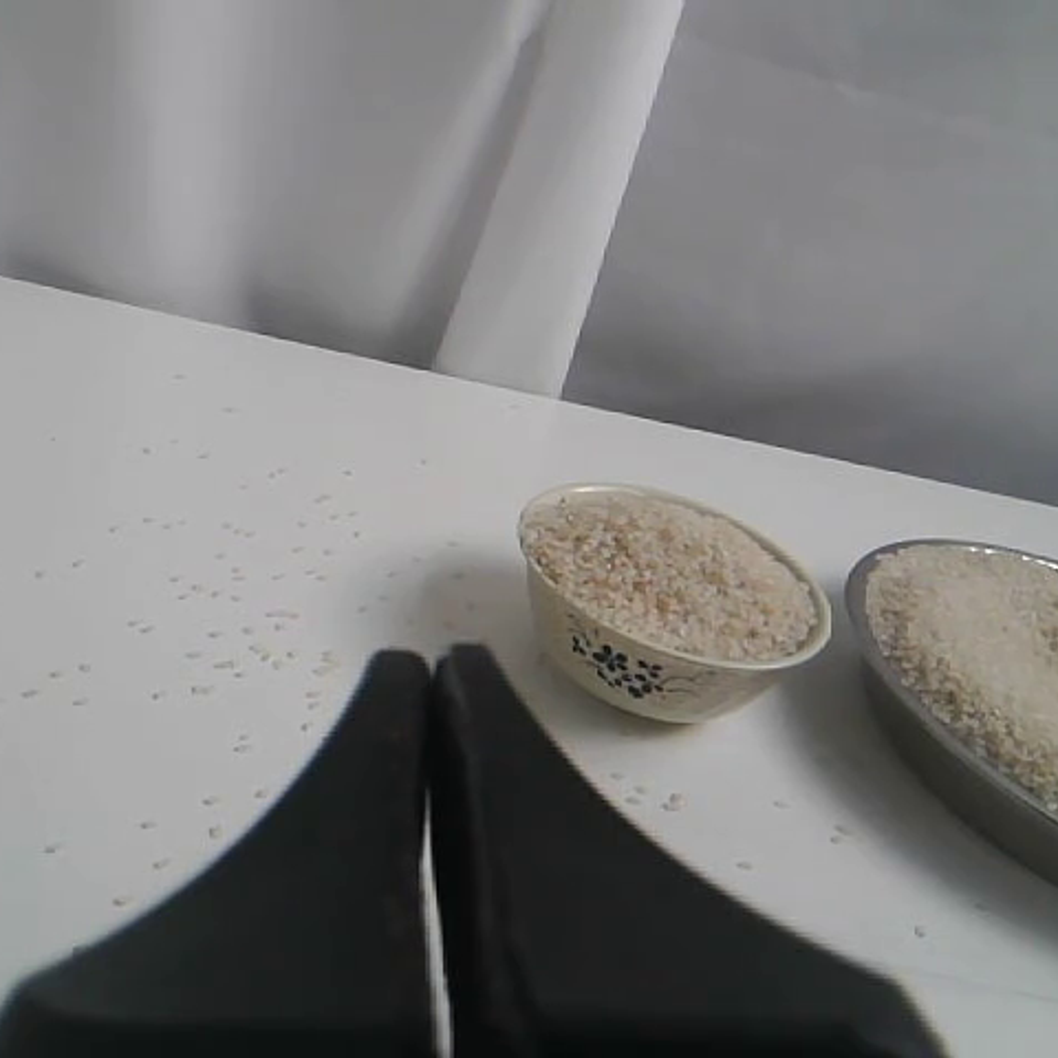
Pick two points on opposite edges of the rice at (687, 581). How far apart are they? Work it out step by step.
Physical size: about 11.9 cm
Edges: (523, 527), (814, 624)
Size in the image = sqrt((814 - 523)^2 + (624 - 527)^2) = 307 px
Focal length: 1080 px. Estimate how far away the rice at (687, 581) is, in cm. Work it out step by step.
Depth = focal length * physical size / size in the image = 1080 * 11.9 / 307 = 41.9 cm
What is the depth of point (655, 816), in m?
0.383
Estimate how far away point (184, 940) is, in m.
0.063
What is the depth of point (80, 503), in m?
0.477
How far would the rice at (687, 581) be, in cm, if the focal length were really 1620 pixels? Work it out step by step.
Depth = focal length * physical size / size in the image = 1620 * 11.9 / 307 = 62.8 cm
